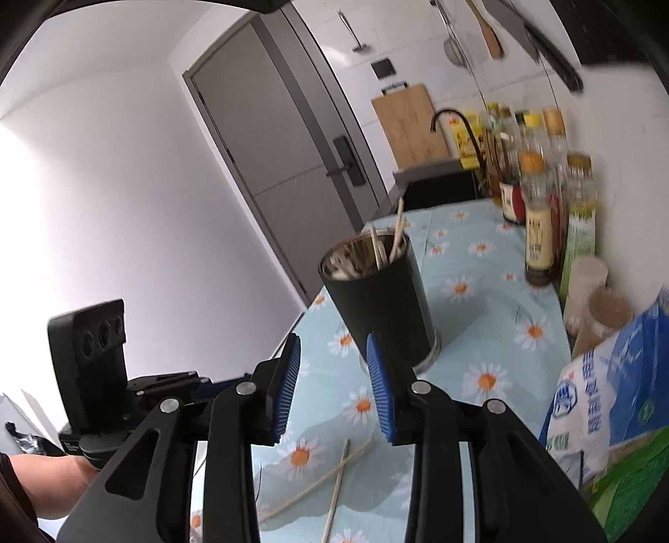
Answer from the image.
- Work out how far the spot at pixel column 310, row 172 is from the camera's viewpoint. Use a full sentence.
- The distance between the lens and the spot at pixel column 310, row 172 is 53.3 in.
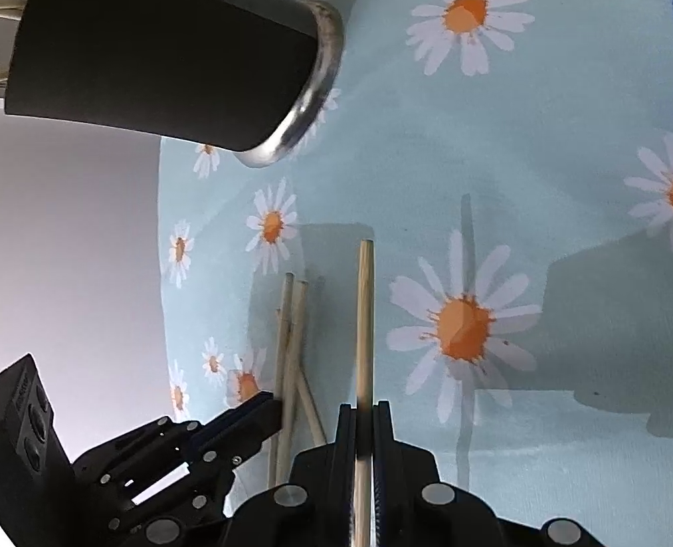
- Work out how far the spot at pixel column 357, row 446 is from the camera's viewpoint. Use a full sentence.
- The distance between the lens and the spot at pixel column 357, row 446 is 4.4 in.
